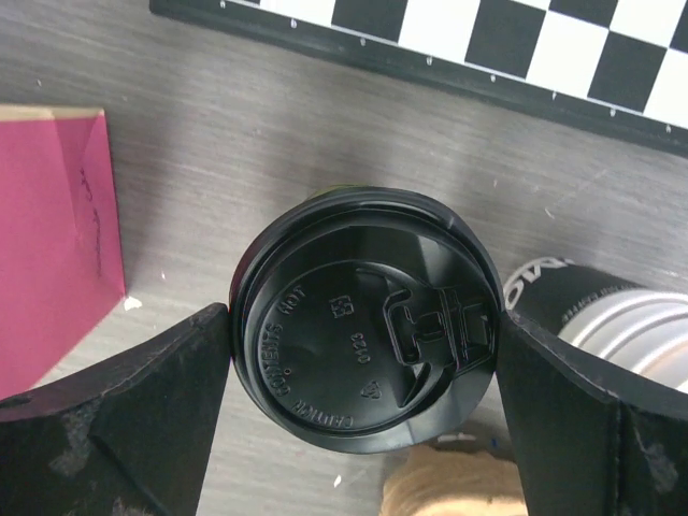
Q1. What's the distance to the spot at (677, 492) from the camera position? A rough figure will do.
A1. 6cm

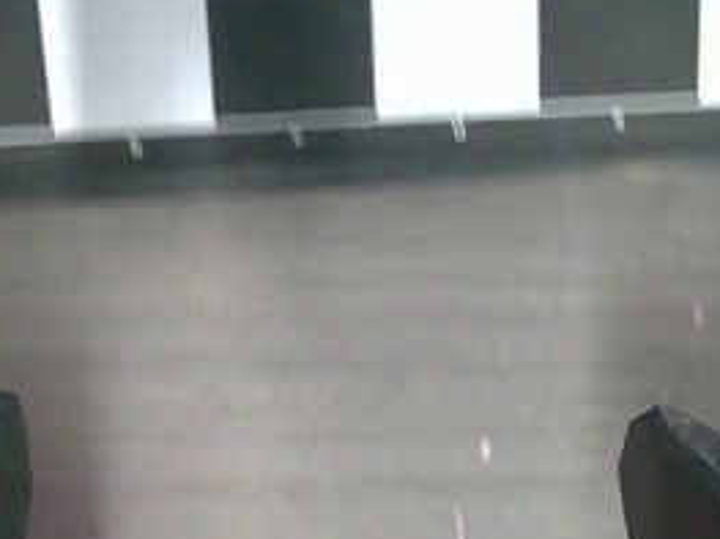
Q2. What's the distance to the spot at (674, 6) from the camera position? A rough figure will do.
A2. 26cm

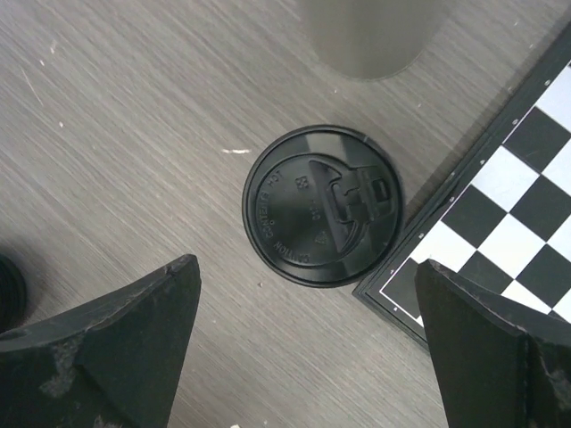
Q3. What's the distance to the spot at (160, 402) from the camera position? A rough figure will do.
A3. 11cm

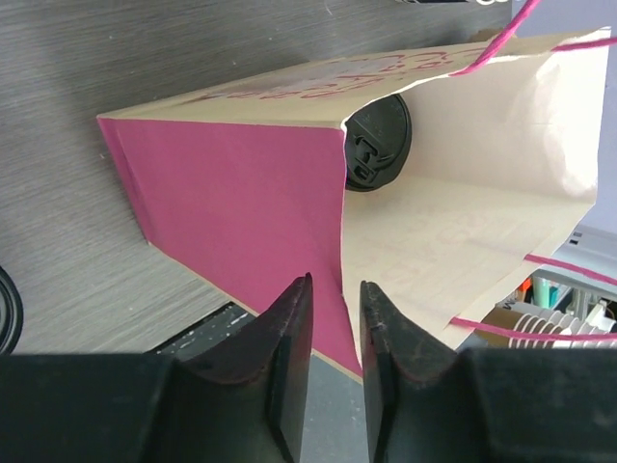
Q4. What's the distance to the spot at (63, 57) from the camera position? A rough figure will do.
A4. 30cm

